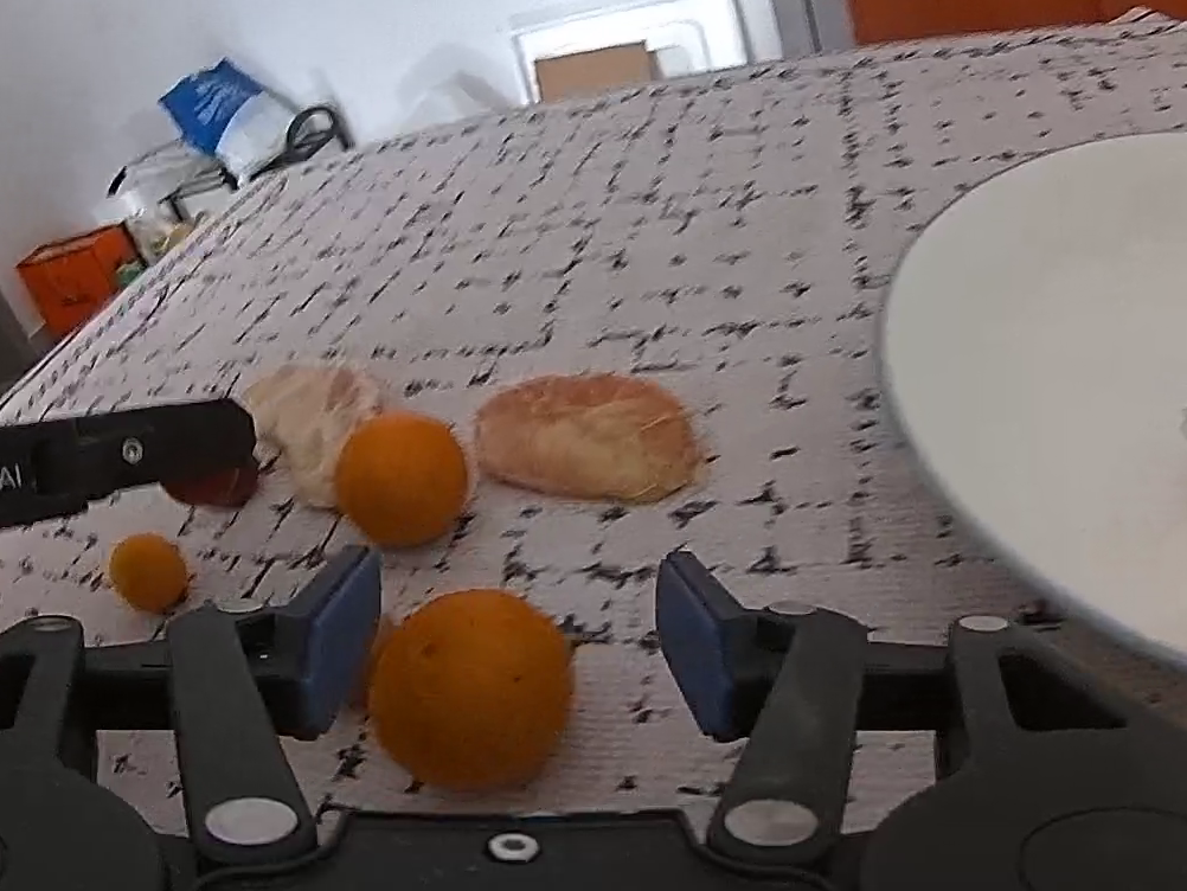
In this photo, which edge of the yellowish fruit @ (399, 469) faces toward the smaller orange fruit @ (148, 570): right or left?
left
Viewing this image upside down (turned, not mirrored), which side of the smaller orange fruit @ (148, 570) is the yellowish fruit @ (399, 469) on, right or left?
left
